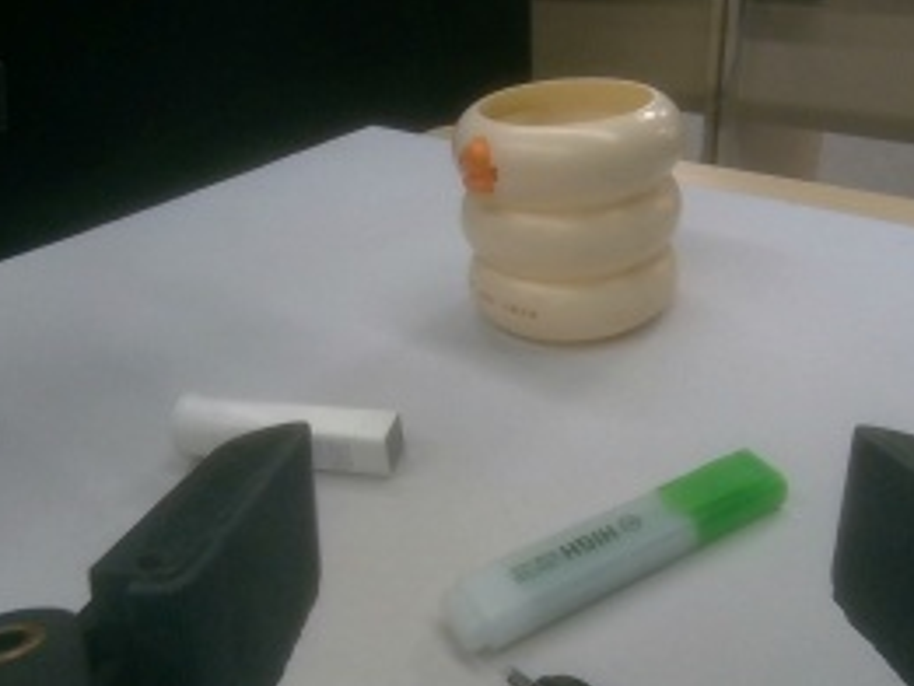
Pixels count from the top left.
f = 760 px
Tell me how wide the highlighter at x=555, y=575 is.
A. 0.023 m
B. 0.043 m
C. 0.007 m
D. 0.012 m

A.

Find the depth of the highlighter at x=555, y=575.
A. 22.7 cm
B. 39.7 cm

A.

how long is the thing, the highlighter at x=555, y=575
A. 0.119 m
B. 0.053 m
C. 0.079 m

A.

